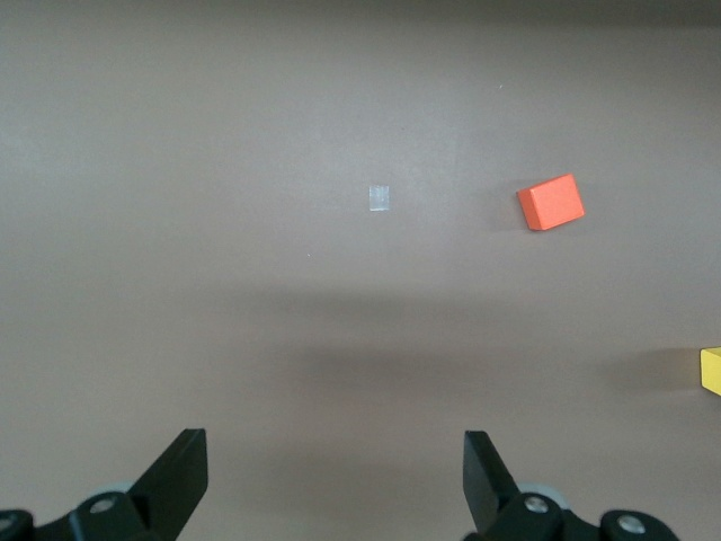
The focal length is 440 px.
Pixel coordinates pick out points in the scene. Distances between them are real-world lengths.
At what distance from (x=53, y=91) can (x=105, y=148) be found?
93 mm

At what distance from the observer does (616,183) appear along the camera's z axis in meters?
0.523

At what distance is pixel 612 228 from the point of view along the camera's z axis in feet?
1.736

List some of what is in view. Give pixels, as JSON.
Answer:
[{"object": "yellow cube", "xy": [712, 371]}]

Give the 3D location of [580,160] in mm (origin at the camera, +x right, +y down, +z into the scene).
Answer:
(261, -138, 522)

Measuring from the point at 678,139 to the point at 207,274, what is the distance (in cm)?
59.8

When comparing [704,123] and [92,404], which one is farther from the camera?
[92,404]

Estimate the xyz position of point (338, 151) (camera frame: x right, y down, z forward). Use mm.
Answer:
(-31, -151, 534)

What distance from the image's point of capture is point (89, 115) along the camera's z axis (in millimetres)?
544

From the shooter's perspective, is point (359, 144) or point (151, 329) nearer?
point (359, 144)

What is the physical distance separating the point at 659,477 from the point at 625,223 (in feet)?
1.093

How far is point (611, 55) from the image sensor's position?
507 millimetres

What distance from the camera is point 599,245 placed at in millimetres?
532

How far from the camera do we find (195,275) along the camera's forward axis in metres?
0.562

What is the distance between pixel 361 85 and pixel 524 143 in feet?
0.685

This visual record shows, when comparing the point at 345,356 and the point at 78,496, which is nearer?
the point at 345,356

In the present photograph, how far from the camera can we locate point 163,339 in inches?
22.58

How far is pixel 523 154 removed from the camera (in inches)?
20.64
